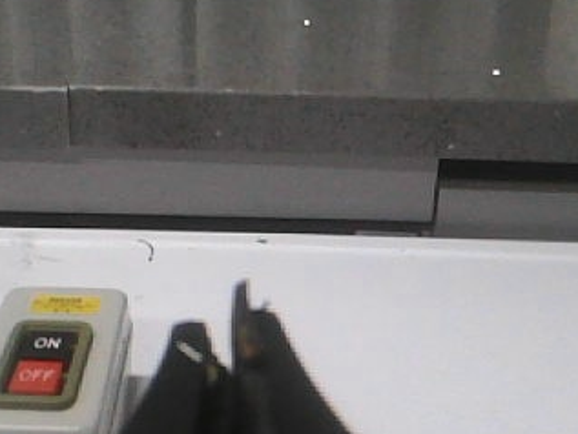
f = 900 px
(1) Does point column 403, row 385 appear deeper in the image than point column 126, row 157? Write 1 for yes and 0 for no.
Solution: 0
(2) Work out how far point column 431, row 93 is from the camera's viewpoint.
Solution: 52.5 centimeters
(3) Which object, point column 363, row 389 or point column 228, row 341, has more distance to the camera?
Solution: Point column 363, row 389
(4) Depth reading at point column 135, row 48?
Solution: 58.8 centimeters
